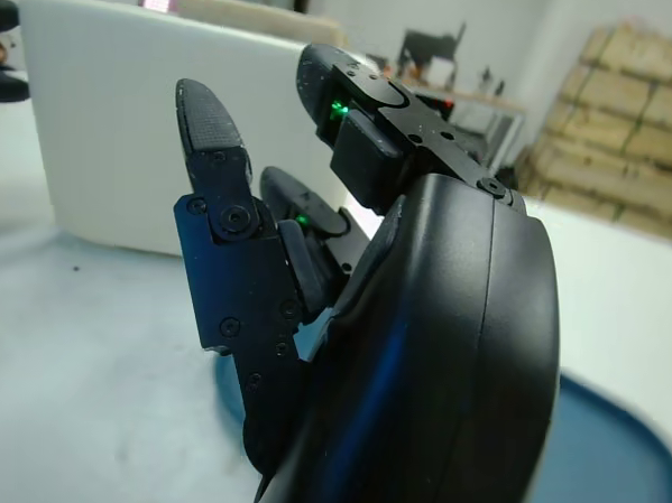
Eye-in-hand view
Operator: How far away from the viewer does the toaster at 117,146 sit?
Robot: The camera is 0.7 feet from the toaster at 117,146.
Operator: The toaster at 117,146 is how far from the spot at 297,406?
Robot: Estimated: 0.7 feet.
Operator: Compared with the spot at 432,46, is the spot at 297,406 closer to the camera? (Y/N)
Robot: Y
Operator: depth from camera for the spot at 541,326
Robot: The depth is 0.2 feet.
Operator: So how far away from us is the spot at 228,446 in this picture?
Robot: It's roughly 0.5 feet from the lens.
Operator: I want to know how far the spot at 592,166 is from the camera.
Robot: 8.5 feet or so.
